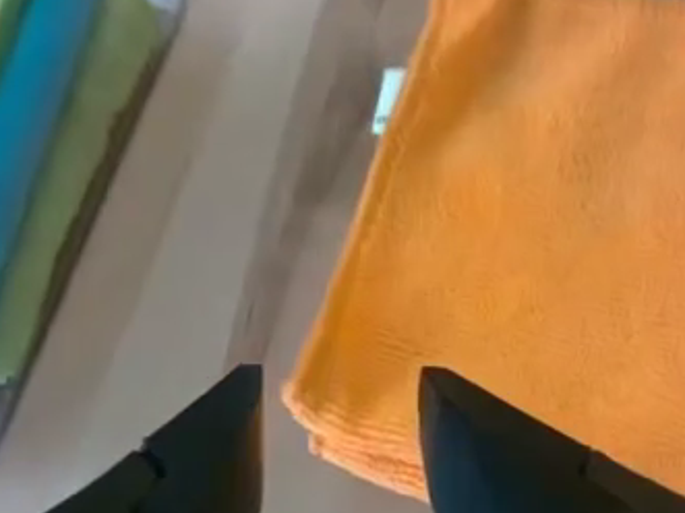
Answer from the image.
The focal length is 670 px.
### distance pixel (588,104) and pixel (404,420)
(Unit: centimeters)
Roughly 10.5cm in a straight line.

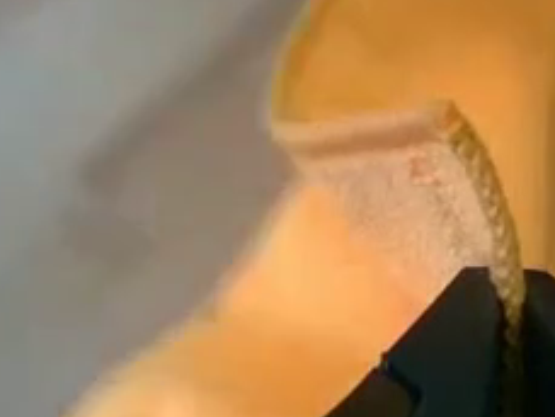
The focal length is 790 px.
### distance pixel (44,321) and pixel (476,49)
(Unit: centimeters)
Roughly 16.7cm in a straight line.

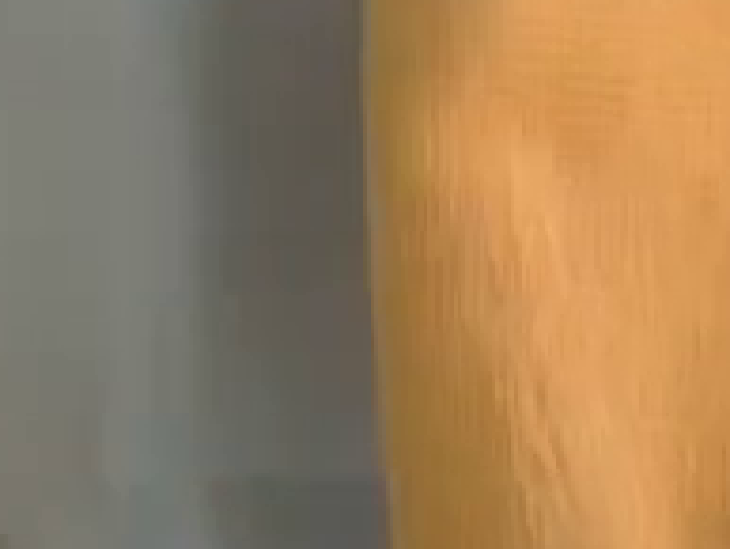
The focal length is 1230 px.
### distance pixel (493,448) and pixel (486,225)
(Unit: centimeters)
Roughly 2.7cm in a straight line.

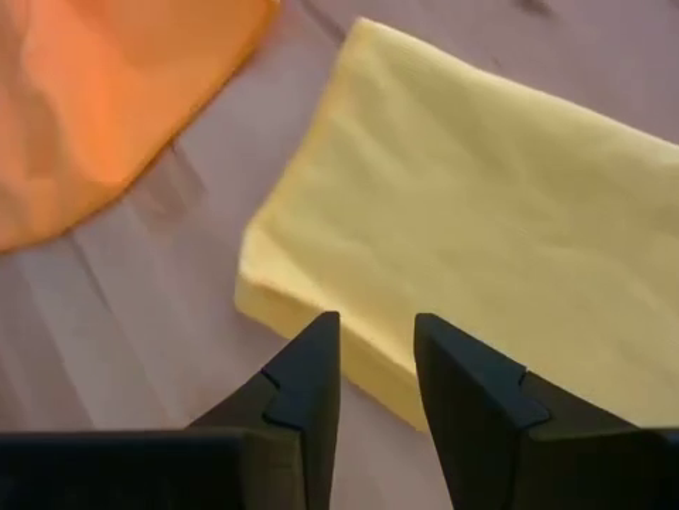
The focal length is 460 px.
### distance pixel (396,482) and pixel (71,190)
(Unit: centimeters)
Roughly 23.7cm in a straight line.

